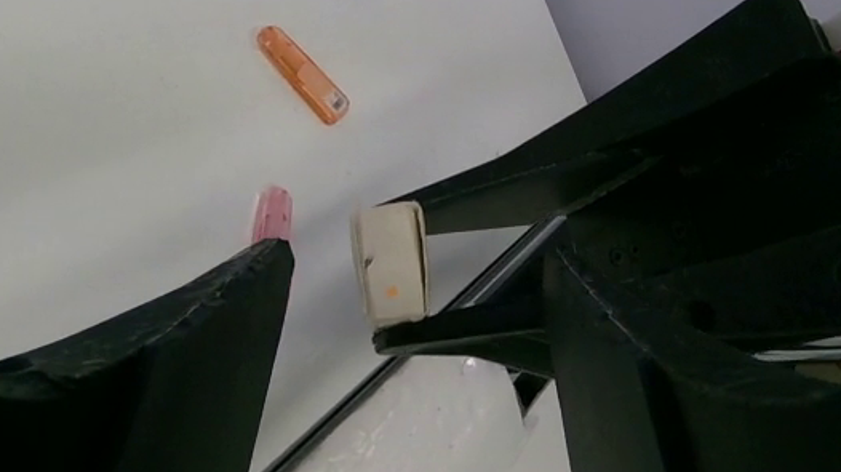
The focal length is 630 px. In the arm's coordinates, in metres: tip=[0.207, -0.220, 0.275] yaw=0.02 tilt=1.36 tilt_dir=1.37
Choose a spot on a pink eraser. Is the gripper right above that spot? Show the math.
Pink eraser: pixel (272, 220)
Where the gripper would land: (379, 265)
Offset right in the image ≈ 0.109 m (as if seen from straight overhead; perspective puts the point's pixel left of the landing spot)
Offset up in the image ≈ 0.095 m
Image right, in the arm's axes = (cos(yaw), sin(yaw)) = (cos(0.02), sin(0.02)) = (1.000, 0.020)
Image up, in the arm's axes = (-sin(yaw), cos(yaw)) = (-0.020, 1.000)
Move = offset right * image right + offset up * image up = 0.109 * (1.000, 0.020) + 0.095 * (-0.020, 1.000) = (0.107, 0.097) m
Target = tip + move = (0.207, -0.220) + (0.107, 0.097) = (0.314, -0.123) m
Distance to move = sqrt(0.107^2 + 0.097^2) = 0.144 m
Lined up (within 0.02 m)? 0.144 >= 0.02, so no
